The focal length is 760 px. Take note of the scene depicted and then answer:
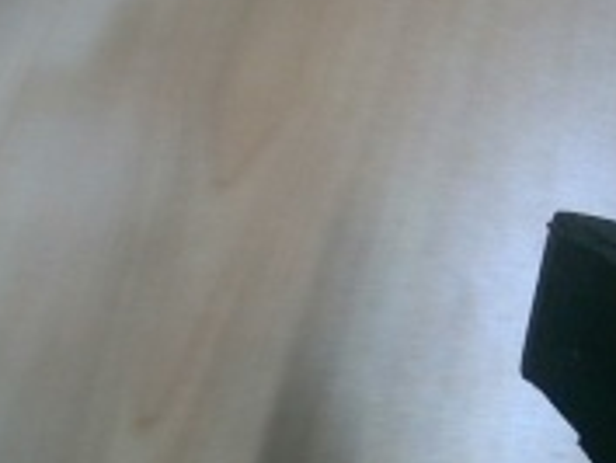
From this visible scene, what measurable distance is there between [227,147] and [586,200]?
8.2cm

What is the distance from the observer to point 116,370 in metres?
0.164

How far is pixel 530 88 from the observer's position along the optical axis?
0.196 m

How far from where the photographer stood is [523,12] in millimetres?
203

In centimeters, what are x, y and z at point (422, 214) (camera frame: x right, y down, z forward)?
(2.5, -0.4, 18.2)

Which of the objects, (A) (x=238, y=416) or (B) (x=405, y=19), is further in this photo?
(B) (x=405, y=19)

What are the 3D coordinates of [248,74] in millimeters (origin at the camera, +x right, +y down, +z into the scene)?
(-15, -39, 191)

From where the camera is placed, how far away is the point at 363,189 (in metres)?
0.183

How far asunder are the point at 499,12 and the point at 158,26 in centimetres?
8.6

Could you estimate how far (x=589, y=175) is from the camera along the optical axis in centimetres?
18.9

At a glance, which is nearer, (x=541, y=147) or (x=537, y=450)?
(x=537, y=450)

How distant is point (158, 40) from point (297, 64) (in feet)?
0.120

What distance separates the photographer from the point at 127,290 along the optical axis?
17.0cm

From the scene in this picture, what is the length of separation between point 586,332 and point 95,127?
12.9 centimetres

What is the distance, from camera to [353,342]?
6.72 inches

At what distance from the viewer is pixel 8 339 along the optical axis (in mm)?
164

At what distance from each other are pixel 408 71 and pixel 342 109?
19 mm

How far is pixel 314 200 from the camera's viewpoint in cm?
18.1

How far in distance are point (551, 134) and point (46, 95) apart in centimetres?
12.3

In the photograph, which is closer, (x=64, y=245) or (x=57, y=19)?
(x=64, y=245)

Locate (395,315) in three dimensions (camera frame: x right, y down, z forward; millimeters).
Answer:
(18, 18, 174)
